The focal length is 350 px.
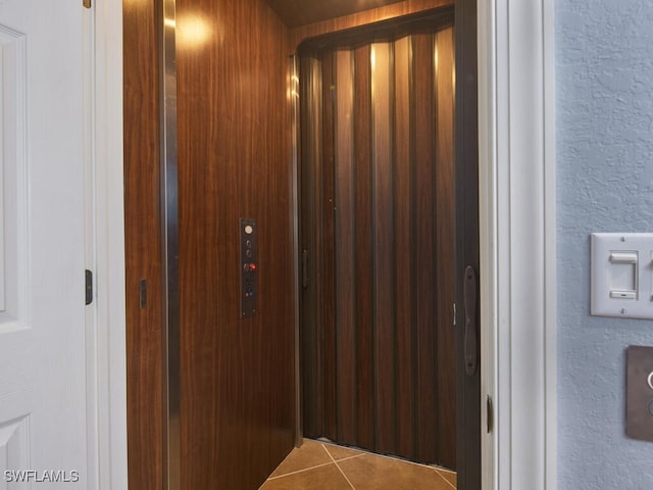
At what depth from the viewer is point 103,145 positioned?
1005 mm

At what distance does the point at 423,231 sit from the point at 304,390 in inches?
47.5

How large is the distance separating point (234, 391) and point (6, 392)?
89 cm

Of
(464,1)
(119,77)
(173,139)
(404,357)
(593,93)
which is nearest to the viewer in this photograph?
(593,93)

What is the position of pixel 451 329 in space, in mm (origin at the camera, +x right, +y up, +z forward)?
(659, -444, 1831)

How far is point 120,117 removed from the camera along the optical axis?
1050 mm

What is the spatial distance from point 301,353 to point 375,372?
0.46 meters

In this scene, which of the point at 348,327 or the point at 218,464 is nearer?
the point at 218,464

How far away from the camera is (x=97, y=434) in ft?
3.30

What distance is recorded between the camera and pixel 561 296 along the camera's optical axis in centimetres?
49

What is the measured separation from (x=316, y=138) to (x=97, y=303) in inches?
58.7

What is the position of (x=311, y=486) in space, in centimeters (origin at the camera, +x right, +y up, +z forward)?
(-7, -121, 173)

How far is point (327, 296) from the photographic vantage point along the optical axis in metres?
2.11

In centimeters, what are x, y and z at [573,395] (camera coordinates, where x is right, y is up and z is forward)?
(35, -21, 49)

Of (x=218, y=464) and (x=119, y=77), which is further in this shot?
(x=218, y=464)

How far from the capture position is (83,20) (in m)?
0.96

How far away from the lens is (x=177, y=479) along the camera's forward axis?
1.24 metres

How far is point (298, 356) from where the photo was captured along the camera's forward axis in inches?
82.8

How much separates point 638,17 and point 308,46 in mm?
1916

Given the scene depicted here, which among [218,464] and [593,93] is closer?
[593,93]

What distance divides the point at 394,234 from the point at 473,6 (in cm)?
134

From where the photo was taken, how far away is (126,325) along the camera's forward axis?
1.08m

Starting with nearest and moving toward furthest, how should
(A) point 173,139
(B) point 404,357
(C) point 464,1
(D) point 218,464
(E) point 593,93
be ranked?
(E) point 593,93, (C) point 464,1, (A) point 173,139, (D) point 218,464, (B) point 404,357
